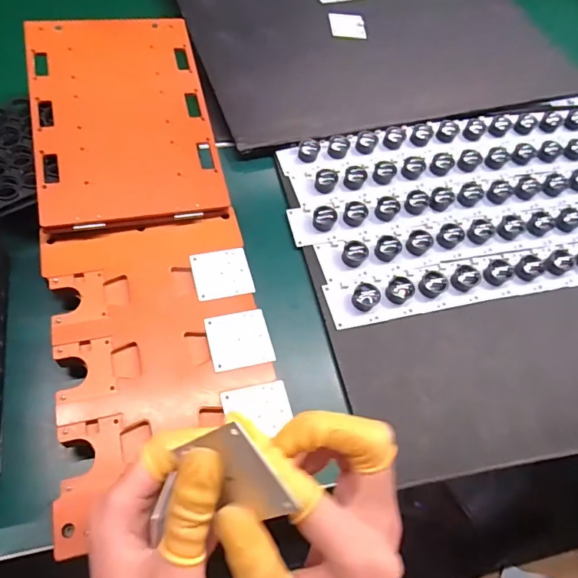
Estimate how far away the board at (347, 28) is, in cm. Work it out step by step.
Opposite edges: (329, 25), (365, 28)
Real size ≈ 4.7 cm
Size in pixels = √((365 − 329)² + (28 − 25)²) = 36 px
Focal length ≈ 460 px
Distance = focal length × real size / size in pixels = 460 × 4.7 / 36 = 60.1 cm
